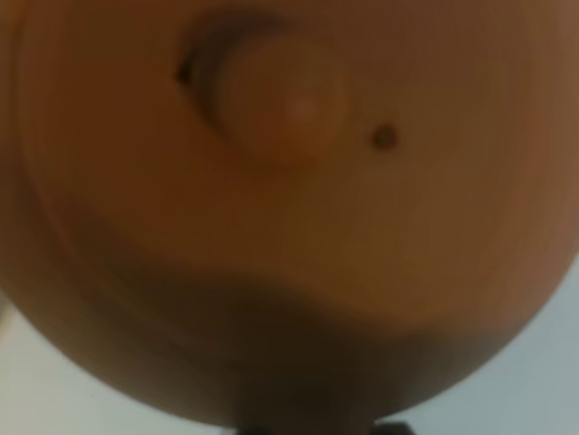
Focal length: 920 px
### The point at 508,393 to the point at 563,396, how far in centimeters?
Roughly 2.7 cm.

### How far from the camera would you say the point at 578,385 is in centimeters?
Roughly 45.3 cm.

### How far does the camera sit from the point at 106,394 in centimeters?
Roughly 36.5 cm.

### I'd like the distance from the camera to the point at 508,393. (Unit: centimeters)
Roughly 45.4 cm.

### I want to know how far the point at 484,390 is from the camera. (Unit: centimeters)
Roughly 45.5 cm.

### what is distance of the point at 563,396 to the camera
(Unit: centimeters)
Roughly 45.5 cm.

